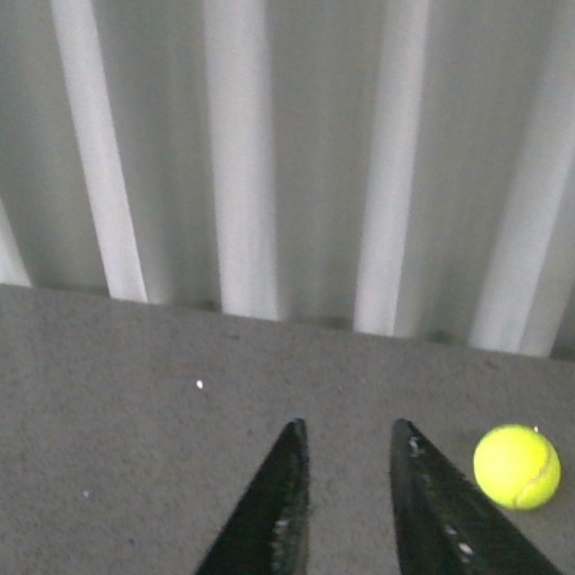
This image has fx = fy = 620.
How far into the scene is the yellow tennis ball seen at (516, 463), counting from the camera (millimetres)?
491 mm
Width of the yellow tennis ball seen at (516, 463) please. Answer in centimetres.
6.6 cm
